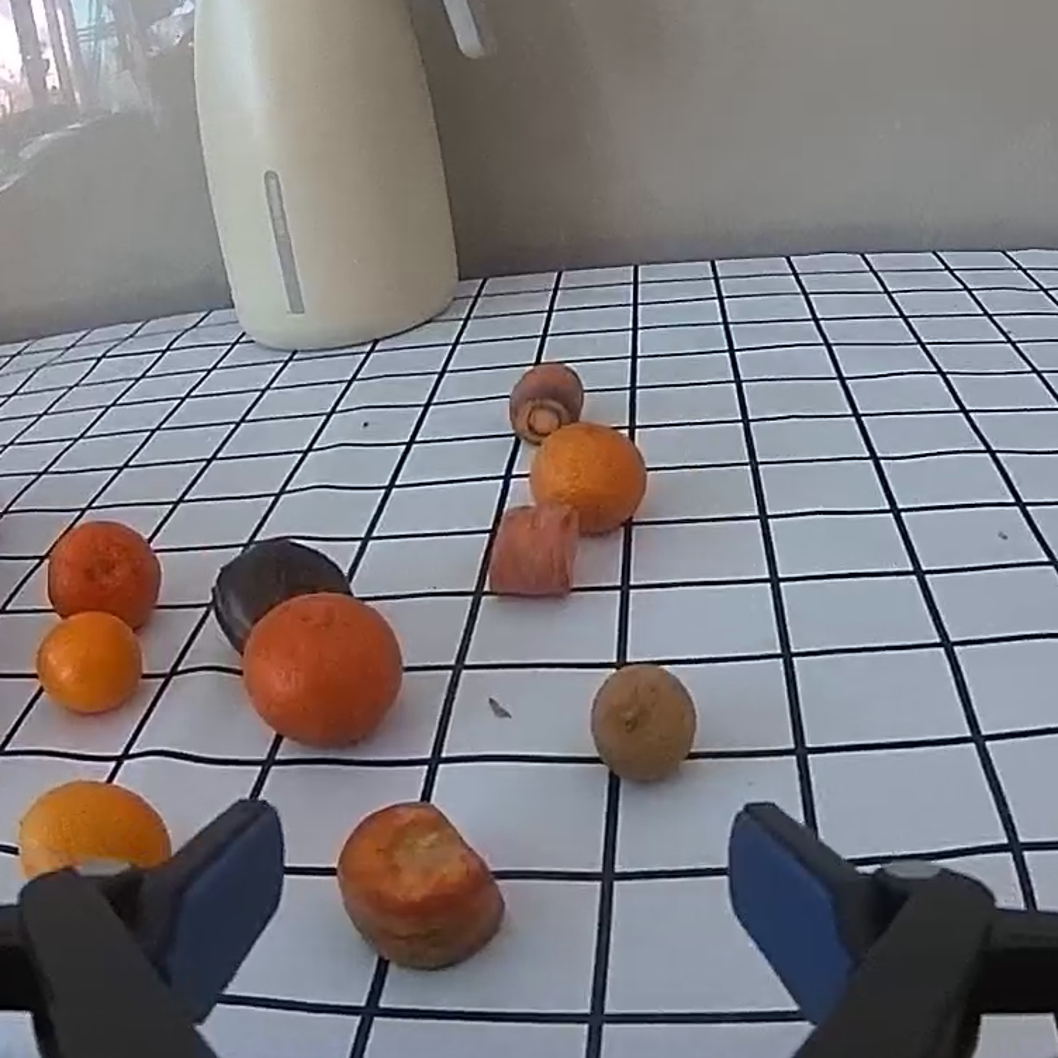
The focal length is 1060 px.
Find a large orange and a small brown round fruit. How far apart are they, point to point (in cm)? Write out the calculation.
Large orange: pixel (317, 657), depth ≈ 27.5 cm
Small brown round fruit: pixel (645, 714), depth ≈ 25.5 cm
Offset across the image ≈ 8.5 cm
Depth offset = 27.5 - 25.5 = 2.0 cm
Straight-line distance = √(offset across the image² + depth offset²) = √(8.5² + 2.0²) = 8.7 cm
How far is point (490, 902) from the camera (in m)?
0.222
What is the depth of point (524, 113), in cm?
62.0
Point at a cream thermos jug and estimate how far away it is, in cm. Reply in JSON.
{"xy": [317, 123], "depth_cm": 50.8}
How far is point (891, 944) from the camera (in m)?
0.078
